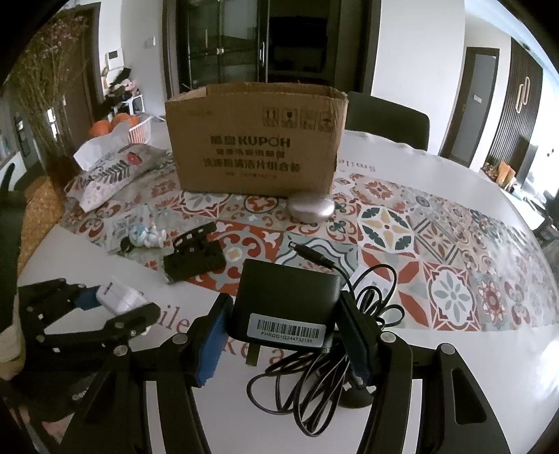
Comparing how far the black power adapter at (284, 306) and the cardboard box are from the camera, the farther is the cardboard box.
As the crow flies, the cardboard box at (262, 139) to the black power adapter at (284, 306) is 215 mm.
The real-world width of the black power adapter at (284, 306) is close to 49 mm.
